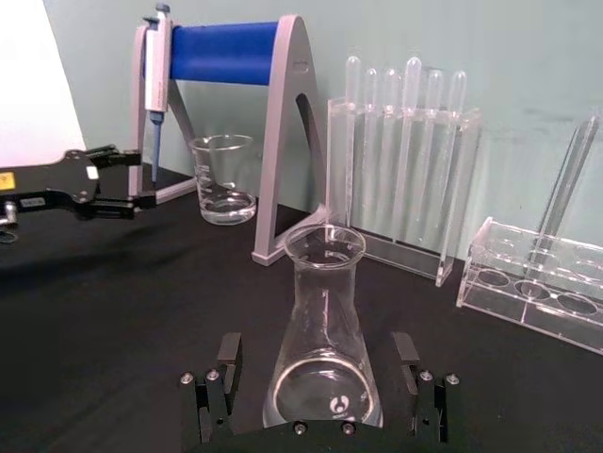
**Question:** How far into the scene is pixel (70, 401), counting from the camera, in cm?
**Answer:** 28.9

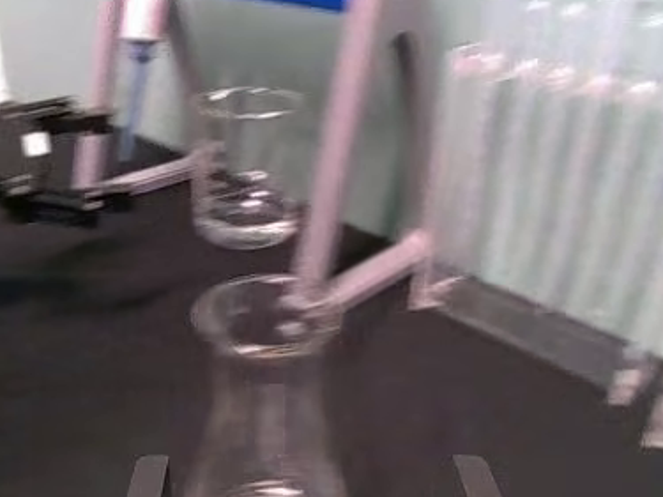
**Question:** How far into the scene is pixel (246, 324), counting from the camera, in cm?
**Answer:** 25.5

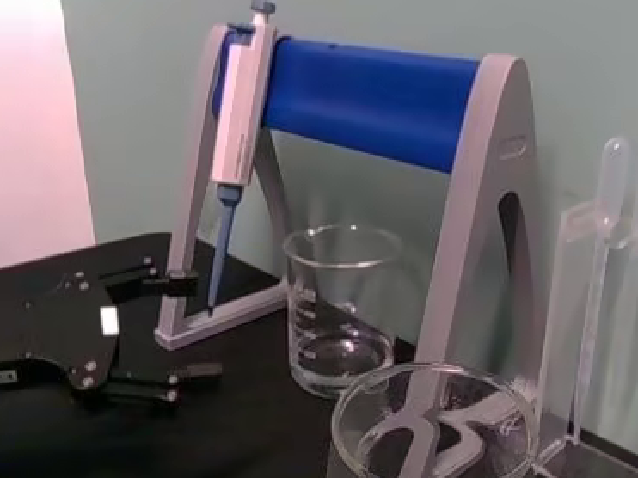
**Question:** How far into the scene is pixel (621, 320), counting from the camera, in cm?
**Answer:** 43.7

